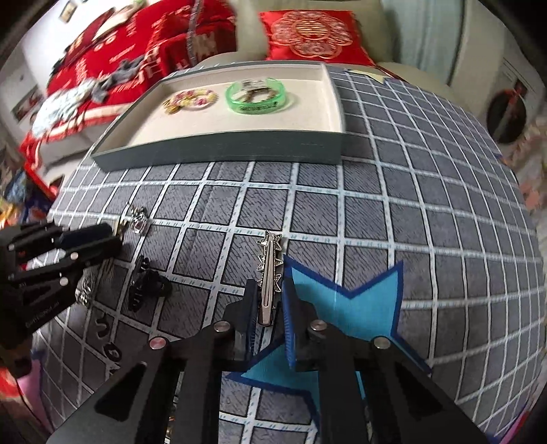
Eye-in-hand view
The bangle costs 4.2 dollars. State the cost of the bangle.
The bangle costs 4.2 dollars.
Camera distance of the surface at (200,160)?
0.186 m
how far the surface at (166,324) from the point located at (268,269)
0.081 m
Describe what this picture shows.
Black robotic gripper fingers hold a shiny silver item above a dark checked surface with a blue star shape, small accessories and a grey-edged tray holding bangles, while a red patterned cushion and red fabric appear in the background.
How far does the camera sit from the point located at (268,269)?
0.133 m
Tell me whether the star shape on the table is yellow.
No, the star shape is blue.
